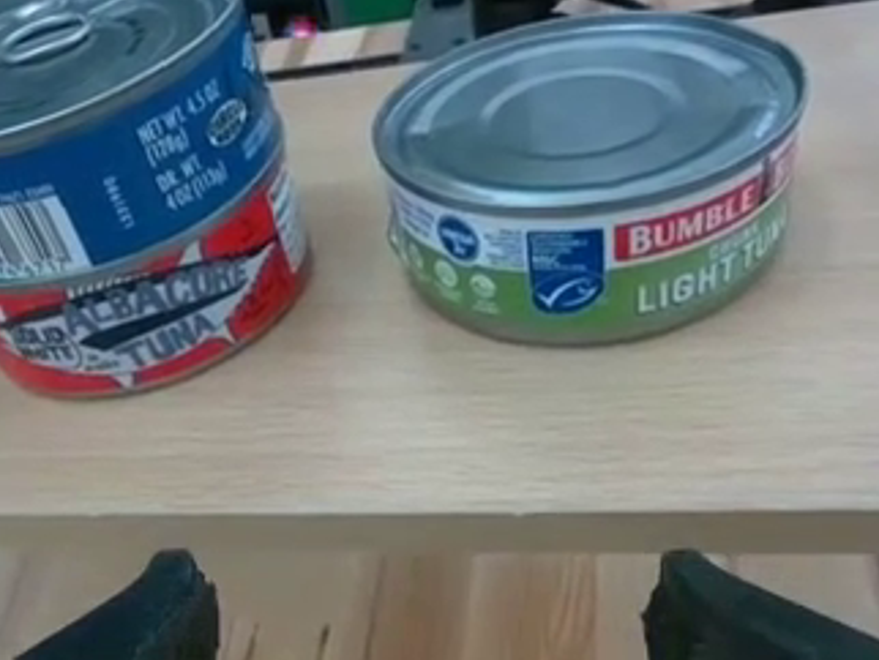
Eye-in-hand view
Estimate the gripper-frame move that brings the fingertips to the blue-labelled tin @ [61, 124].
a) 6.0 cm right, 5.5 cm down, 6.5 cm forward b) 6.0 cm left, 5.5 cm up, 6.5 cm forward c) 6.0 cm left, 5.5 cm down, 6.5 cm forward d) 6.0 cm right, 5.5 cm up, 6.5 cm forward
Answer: b
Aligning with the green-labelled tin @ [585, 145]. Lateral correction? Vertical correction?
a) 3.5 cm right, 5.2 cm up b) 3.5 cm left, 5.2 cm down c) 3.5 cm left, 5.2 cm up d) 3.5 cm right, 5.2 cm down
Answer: a
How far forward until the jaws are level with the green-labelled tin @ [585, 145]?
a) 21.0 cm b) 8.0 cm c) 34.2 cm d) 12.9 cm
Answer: b
